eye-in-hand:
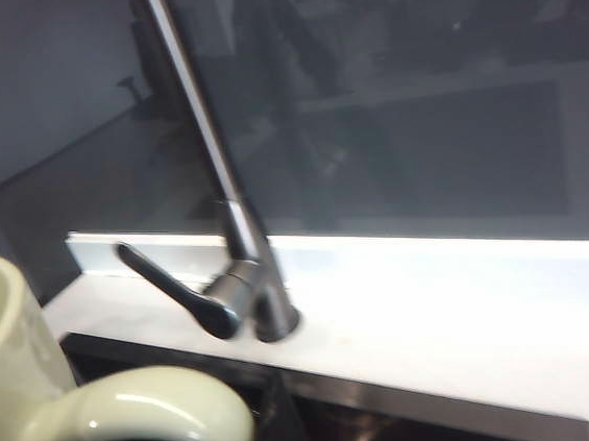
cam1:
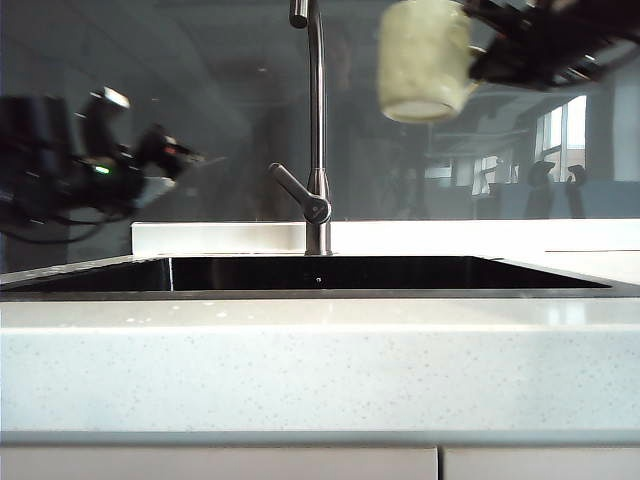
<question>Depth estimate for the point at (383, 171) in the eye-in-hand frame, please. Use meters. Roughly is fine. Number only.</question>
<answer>0.41</answer>
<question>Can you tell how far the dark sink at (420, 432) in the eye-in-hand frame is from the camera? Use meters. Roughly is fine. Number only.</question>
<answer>0.32</answer>
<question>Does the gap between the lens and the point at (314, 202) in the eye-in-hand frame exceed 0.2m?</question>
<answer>Yes.</answer>
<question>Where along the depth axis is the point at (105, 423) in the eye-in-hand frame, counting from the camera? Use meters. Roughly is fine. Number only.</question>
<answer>0.08</answer>
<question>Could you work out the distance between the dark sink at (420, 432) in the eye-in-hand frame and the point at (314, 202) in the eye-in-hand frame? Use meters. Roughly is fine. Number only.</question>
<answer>0.22</answer>
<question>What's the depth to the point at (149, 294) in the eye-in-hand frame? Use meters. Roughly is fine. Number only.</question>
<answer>0.57</answer>
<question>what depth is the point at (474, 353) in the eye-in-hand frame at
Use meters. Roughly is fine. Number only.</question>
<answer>0.37</answer>
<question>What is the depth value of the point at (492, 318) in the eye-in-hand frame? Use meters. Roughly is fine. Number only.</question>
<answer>0.39</answer>
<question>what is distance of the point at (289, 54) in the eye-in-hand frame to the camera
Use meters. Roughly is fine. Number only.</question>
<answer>0.38</answer>
